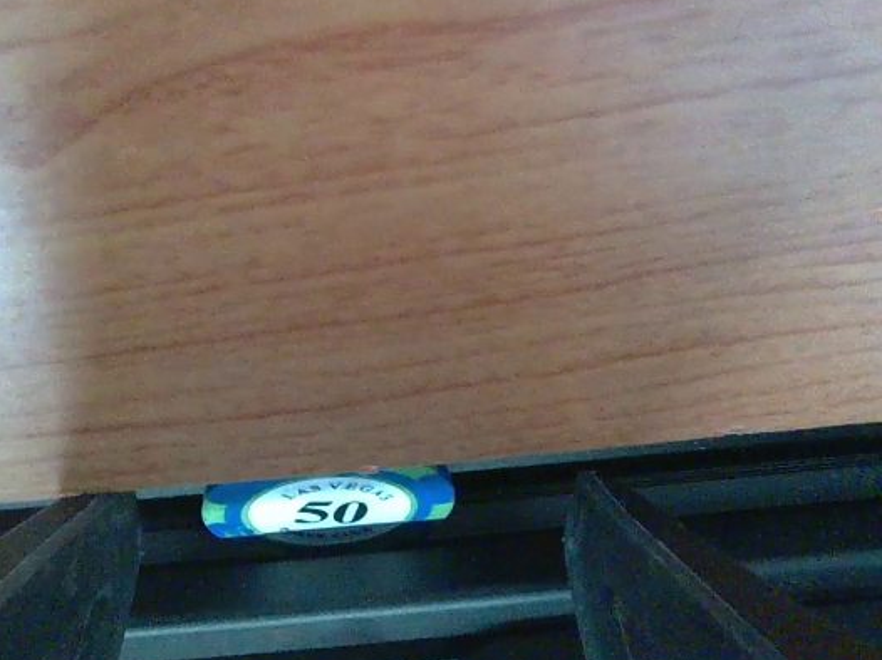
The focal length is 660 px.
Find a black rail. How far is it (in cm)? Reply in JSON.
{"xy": [361, 615], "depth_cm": 10.2}
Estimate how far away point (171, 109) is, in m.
0.060
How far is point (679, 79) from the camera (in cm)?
6.1
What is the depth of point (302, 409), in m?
0.079
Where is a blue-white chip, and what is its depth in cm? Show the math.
Position in the image: (329, 506)
Edge pixels: (203, 520), (454, 499)
Size in the image = √((454 - 203)² + (520 - 499)²) = 252 px
Physical size ≈ 3.9 cm
Depth = focal length · physical size / size in the image = 660 · 3.9 / 252 = 10.2 cm
